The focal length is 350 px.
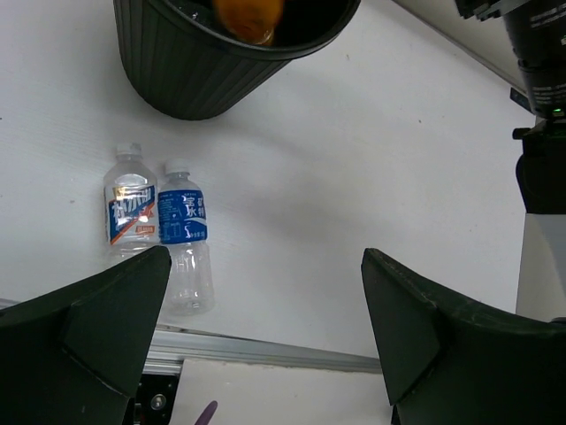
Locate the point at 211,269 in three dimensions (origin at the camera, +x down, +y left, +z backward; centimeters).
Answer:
(8.0, 9.7, -52.1)

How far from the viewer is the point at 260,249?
21.84 inches

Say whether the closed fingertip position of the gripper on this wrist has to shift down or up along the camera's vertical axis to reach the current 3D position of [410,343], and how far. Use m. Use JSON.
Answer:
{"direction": "down", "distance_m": 0.018}

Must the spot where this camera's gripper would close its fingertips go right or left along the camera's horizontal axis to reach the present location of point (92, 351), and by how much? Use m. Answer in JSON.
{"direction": "left", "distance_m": 0.043}

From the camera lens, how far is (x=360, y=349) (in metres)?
0.625

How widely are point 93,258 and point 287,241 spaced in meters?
0.288

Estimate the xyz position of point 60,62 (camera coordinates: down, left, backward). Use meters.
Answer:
(-0.201, 0.283, -0.451)

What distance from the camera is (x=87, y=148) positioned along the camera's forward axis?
0.459 metres

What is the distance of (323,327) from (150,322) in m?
0.504

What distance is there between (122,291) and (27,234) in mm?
411

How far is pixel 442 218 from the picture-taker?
0.731m

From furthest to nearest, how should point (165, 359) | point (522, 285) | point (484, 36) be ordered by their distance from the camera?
point (522, 285)
point (484, 36)
point (165, 359)

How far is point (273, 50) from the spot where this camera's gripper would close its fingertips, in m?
0.196

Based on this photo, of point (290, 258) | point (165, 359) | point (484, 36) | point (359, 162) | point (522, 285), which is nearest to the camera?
point (165, 359)

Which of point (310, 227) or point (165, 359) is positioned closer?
point (165, 359)

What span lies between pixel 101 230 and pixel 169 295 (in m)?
0.128

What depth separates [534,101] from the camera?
10.80 inches

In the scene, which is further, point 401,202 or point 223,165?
point 401,202

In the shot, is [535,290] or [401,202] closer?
[401,202]

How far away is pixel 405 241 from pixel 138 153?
0.510m

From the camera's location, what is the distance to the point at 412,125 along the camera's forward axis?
0.710 m

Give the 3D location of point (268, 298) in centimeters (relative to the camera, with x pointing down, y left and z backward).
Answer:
(13.3, 1.3, -55.6)

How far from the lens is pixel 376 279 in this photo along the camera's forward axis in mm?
128

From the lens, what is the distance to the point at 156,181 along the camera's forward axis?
0.446 m

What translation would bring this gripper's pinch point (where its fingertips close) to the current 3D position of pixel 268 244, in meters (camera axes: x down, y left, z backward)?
(0.030, 0.007, -0.412)

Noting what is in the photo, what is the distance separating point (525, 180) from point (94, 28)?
543mm

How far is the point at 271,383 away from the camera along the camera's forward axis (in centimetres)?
54.5
